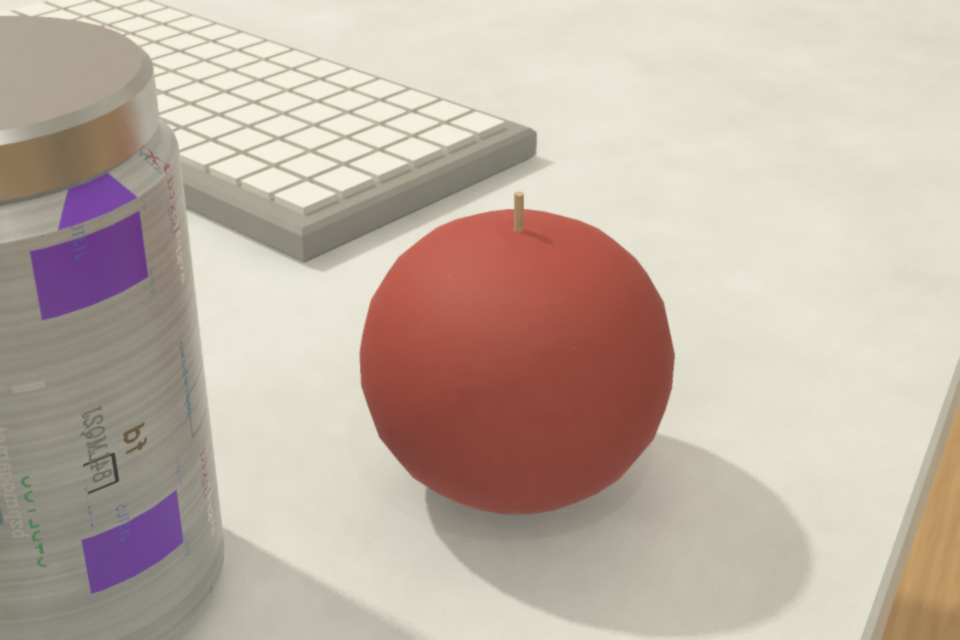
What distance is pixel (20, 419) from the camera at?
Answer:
around 28.3 centimeters
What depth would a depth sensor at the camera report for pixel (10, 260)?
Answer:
around 26.6 centimeters
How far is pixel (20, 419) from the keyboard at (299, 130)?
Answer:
around 30.7 centimeters
